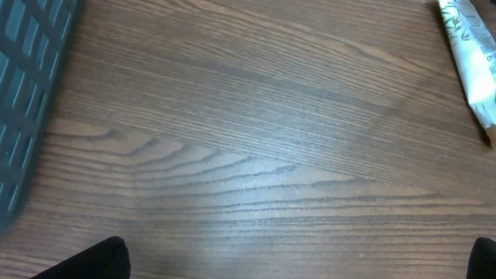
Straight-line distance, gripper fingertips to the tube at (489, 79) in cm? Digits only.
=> 38.3
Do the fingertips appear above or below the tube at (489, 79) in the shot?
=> below
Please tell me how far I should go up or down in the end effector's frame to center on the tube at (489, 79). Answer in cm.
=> down: 2.9
